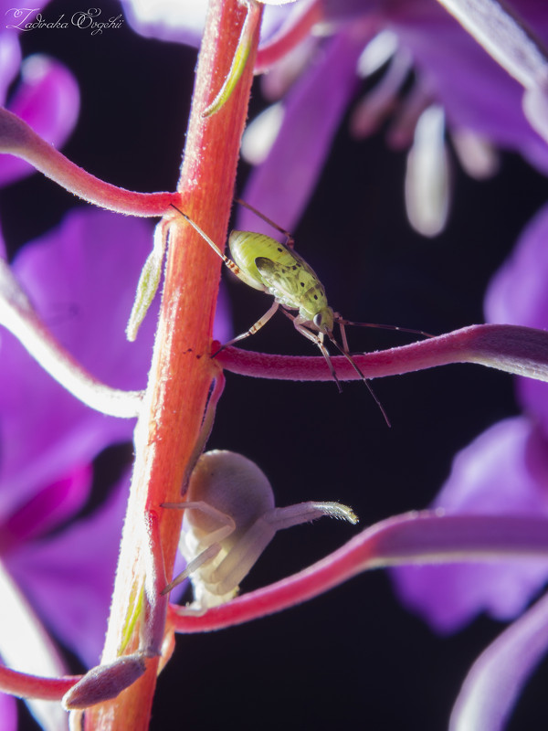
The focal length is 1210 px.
Give me a length estimate for the green plant bug seen at x=288, y=290. Report lengths in inches. Answer in a sentence. The span of the green plant bug seen at x=288, y=290 along its longest direction is 0.5 inches.
Find the depth of the white crab spider seen at x=233, y=524. Report lengths in inches. Answer in a sentence. Looking through the camera, the white crab spider seen at x=233, y=524 is about 1.8 inches away.
Camera-to-green plant bug seen at x=288, y=290 range? Report lengths in inches. Answer in a sentence. The picture puts the green plant bug seen at x=288, y=290 at a depth of 2.0 inches.
